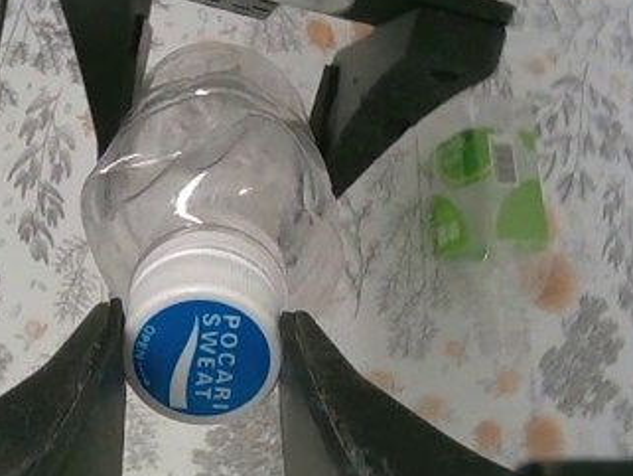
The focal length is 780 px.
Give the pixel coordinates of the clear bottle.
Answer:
(204, 180)

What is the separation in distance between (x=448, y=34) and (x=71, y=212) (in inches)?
12.73

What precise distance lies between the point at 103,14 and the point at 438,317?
370 millimetres

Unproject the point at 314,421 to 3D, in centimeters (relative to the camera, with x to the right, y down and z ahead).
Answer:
(0.0, 2.3, 9.7)

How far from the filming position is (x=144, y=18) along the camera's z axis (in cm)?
19.8

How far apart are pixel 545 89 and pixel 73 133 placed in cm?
34.5

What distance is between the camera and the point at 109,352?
0.12 metres

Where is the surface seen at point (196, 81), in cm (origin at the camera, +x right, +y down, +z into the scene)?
(-3.1, -4.0, 19.9)

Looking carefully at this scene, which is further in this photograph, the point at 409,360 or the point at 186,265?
the point at 409,360

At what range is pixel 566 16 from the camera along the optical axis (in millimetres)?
619

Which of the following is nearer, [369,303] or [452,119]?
[369,303]

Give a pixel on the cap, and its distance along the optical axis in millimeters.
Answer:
(202, 358), 114 millimeters

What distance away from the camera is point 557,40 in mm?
610

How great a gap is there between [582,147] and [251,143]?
461 mm

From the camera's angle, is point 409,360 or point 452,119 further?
point 452,119

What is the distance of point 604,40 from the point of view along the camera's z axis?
2.052ft

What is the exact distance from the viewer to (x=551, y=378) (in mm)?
533

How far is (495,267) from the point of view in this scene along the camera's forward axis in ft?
1.77

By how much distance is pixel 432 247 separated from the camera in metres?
0.53
